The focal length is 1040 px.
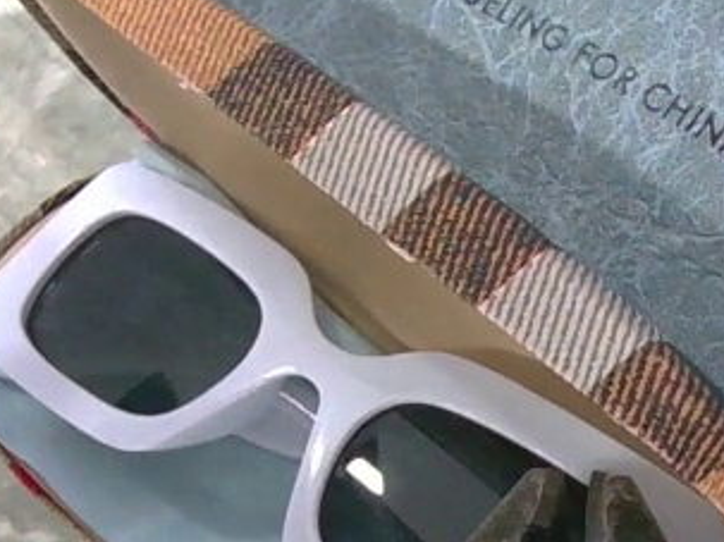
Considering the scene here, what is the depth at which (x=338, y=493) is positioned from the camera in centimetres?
16.3

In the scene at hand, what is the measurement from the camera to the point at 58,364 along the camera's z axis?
20.4 centimetres

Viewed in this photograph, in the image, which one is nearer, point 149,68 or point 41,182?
point 149,68

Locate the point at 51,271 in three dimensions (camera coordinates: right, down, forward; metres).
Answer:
(-0.056, 0.001, 0.214)

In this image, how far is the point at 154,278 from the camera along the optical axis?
0.198 m

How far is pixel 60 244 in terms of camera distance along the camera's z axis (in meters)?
0.214

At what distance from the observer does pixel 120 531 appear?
0.615 ft

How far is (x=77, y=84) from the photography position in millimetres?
267

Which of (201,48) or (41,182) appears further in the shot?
(41,182)

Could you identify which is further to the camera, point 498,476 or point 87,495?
point 87,495

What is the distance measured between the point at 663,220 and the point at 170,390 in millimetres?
89

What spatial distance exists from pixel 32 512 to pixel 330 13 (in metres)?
0.124

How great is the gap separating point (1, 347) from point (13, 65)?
9.3 cm

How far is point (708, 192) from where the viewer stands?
0.478ft

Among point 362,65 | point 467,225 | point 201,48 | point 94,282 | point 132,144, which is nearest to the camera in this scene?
point 467,225

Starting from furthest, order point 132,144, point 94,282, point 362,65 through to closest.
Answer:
point 132,144 → point 94,282 → point 362,65

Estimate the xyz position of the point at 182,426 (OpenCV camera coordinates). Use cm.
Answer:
(-2.9, 2.6, 18.3)

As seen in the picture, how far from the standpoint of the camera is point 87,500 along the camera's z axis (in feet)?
0.631

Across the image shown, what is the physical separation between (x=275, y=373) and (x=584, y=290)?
72 millimetres

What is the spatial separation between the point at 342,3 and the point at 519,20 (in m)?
0.034

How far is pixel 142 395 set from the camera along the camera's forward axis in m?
0.191

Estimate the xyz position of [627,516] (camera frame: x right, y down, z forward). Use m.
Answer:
(0.030, 0.028, 0.113)
